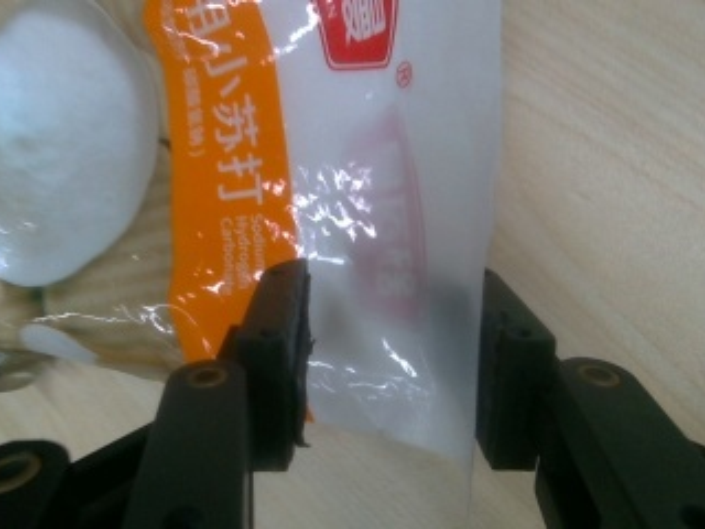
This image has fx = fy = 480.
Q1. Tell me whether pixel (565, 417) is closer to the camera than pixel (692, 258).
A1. Yes.

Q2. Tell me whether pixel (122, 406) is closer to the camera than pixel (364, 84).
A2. No.

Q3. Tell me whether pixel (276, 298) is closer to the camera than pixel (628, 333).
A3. Yes.

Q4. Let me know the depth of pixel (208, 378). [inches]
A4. About 2.7 inches.

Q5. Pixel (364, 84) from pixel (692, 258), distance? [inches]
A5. I'd say 3.5 inches.

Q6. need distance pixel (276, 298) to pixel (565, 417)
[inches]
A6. 1.9 inches or so.

